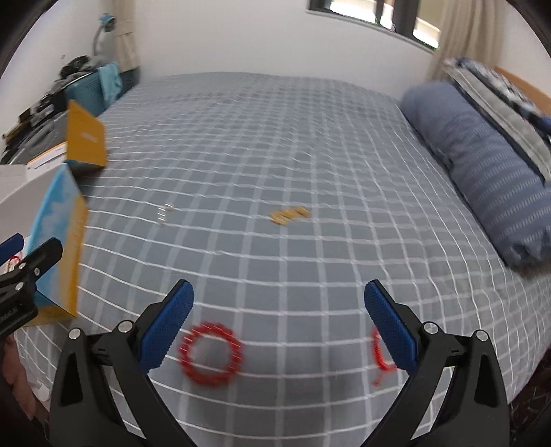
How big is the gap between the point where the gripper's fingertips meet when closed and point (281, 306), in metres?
0.120

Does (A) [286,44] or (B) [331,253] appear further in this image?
(A) [286,44]

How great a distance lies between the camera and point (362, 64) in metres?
0.794

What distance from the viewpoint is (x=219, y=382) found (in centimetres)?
16.8

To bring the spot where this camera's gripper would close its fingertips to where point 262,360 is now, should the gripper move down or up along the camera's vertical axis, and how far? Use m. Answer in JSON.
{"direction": "down", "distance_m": 0.108}

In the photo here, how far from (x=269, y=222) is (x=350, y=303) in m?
0.165

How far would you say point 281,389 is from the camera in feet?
0.558

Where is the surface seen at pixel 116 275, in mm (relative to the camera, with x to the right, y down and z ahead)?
(-231, 72, 224)

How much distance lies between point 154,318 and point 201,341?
163 mm

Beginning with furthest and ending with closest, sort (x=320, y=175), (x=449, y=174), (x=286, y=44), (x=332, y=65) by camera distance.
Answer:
(x=332, y=65) > (x=286, y=44) > (x=449, y=174) > (x=320, y=175)

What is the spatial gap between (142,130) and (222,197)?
48.3 cm

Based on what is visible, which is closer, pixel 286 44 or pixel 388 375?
pixel 388 375

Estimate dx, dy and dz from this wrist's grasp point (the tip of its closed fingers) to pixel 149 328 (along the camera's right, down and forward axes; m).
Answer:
(-0.053, 0.004, -0.065)

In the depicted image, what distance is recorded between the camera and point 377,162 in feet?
1.656

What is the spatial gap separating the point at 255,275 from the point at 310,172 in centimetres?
26.1

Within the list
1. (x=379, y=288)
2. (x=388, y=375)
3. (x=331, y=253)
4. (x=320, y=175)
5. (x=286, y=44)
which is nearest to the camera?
(x=379, y=288)

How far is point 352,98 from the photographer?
787 mm

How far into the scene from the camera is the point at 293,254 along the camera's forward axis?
0.284m

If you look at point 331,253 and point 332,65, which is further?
point 332,65

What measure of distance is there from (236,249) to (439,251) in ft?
1.137

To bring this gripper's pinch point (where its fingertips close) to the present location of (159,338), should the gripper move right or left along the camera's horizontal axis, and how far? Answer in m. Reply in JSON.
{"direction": "left", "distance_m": 0.051}

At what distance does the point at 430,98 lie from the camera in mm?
561

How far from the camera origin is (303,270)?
10.53 inches

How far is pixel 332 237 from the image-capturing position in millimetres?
309

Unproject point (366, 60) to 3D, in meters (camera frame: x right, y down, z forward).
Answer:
(0.435, -0.833, 0.775)

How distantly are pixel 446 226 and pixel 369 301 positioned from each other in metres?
0.391

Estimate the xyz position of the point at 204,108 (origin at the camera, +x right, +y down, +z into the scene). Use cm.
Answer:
(-28.3, -42.4, 65.8)
